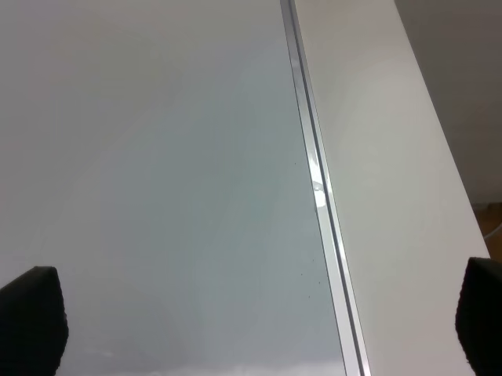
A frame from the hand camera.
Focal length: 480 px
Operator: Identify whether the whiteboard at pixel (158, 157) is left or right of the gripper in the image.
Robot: Left
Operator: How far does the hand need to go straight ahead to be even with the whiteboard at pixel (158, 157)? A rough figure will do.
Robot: Approximately 35 centimeters
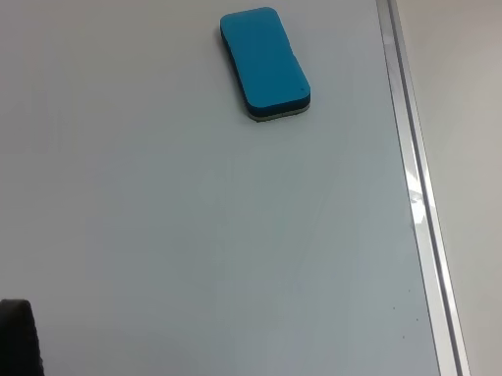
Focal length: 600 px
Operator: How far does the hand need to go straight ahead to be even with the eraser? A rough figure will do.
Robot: Approximately 40 centimeters
